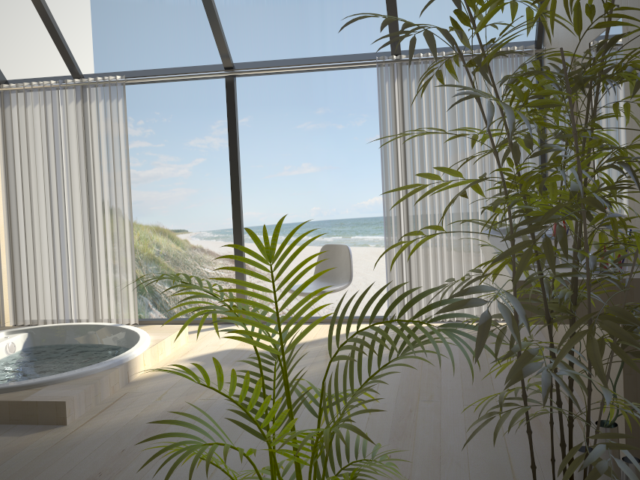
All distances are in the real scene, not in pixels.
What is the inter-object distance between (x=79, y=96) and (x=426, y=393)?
380cm

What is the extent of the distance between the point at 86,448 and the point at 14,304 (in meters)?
3.07

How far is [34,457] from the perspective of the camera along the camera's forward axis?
314cm

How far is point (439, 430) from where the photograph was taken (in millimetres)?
3172

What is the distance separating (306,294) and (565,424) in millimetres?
2102

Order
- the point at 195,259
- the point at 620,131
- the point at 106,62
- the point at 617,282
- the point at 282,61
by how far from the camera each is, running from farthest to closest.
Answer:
the point at 195,259 → the point at 106,62 → the point at 282,61 → the point at 620,131 → the point at 617,282

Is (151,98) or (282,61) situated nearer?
(282,61)

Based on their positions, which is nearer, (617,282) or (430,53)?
(617,282)

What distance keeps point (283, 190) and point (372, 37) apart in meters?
4.14

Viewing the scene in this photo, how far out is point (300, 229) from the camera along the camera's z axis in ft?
51.8

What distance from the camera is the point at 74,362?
15.2 ft

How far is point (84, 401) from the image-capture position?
145 inches

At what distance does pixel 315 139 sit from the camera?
1555cm

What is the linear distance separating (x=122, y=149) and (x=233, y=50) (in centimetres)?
1037

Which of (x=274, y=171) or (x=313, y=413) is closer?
(x=313, y=413)

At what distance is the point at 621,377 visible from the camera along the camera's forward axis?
8.55 feet

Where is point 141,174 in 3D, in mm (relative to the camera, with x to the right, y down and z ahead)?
(-3984, -1468, 14826)

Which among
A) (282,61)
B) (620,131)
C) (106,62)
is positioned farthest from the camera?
(106,62)

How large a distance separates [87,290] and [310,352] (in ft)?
7.21

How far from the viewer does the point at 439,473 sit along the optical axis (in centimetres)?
275

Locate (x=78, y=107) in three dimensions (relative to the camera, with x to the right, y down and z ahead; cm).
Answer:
(-203, -111, 555)

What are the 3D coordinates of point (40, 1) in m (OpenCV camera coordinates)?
(-2.16, -1.84, 5.04)

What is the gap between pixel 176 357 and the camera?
15.4 feet
